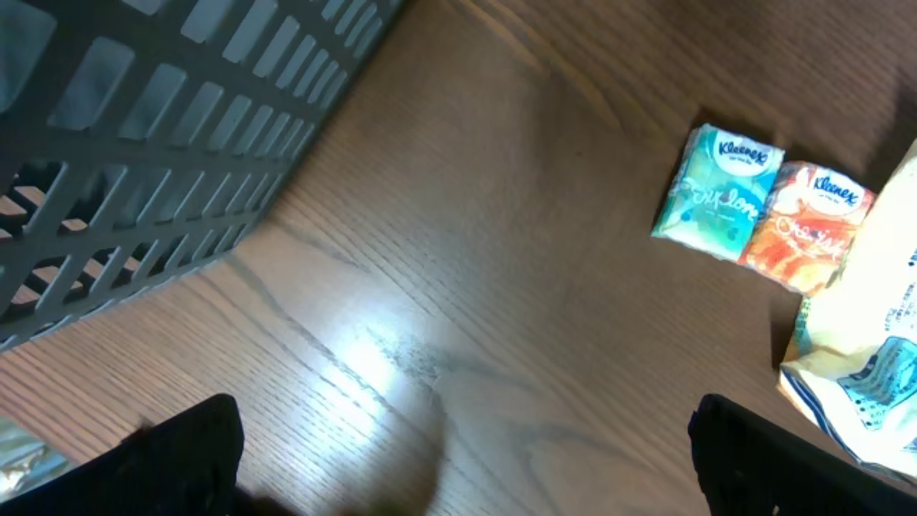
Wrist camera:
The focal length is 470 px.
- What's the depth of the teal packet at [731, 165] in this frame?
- Somewhere near 281 millimetres.
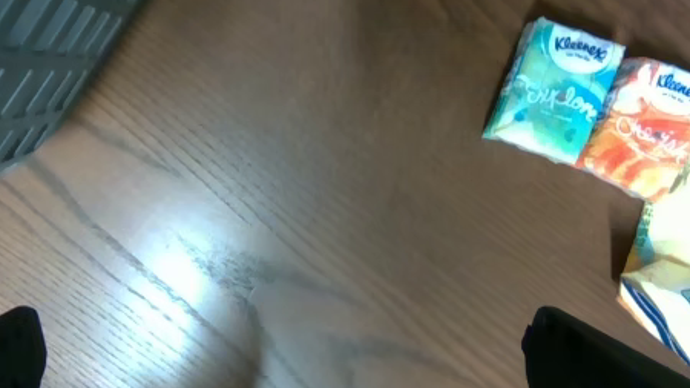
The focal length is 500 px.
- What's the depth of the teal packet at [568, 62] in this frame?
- Somewhere near 281 millimetres.
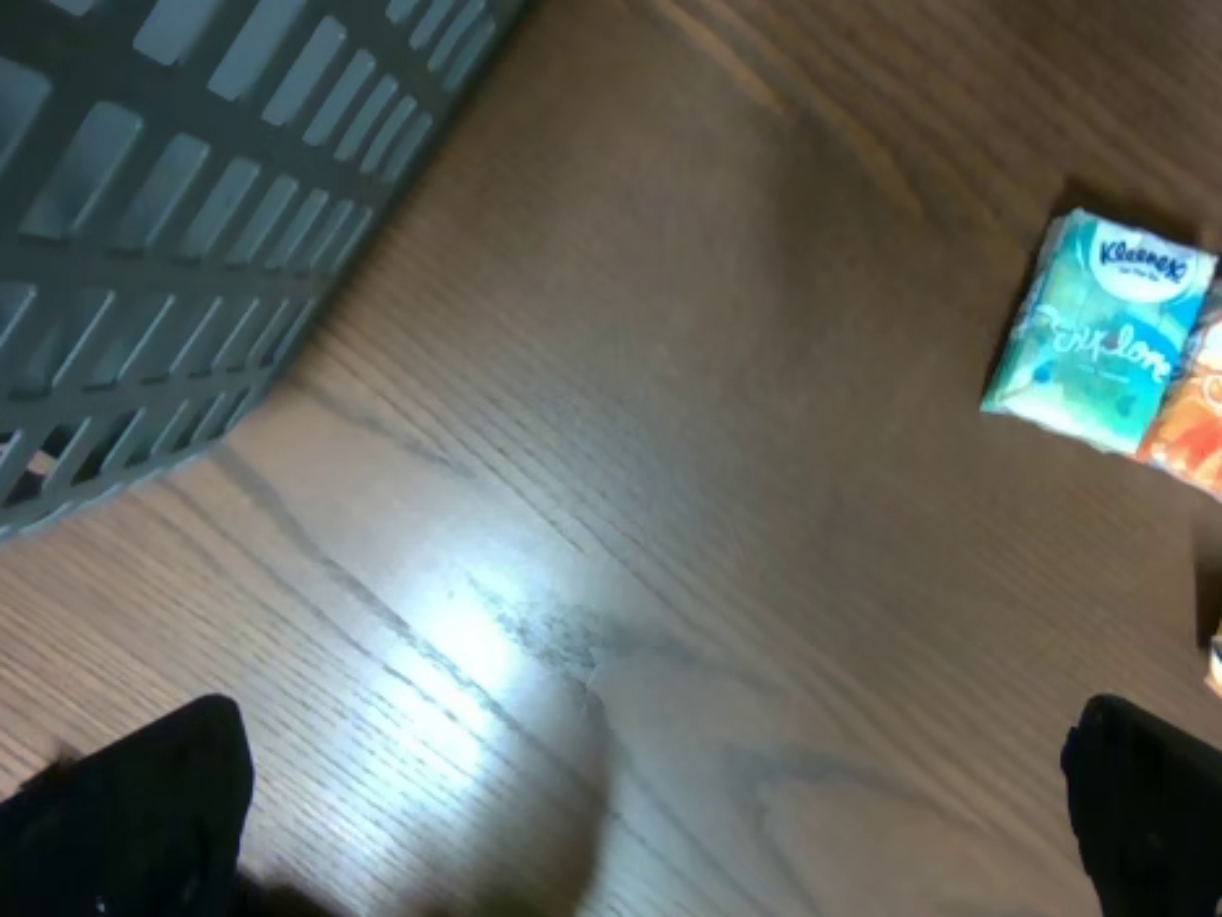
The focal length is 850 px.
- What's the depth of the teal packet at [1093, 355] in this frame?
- Somewhere near 288 millimetres.
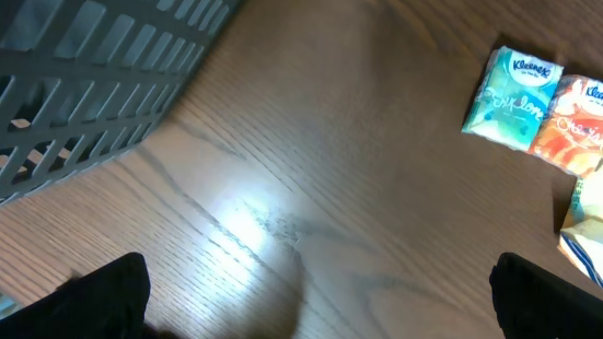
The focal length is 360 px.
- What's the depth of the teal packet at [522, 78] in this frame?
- Somewhere near 281 millimetres.
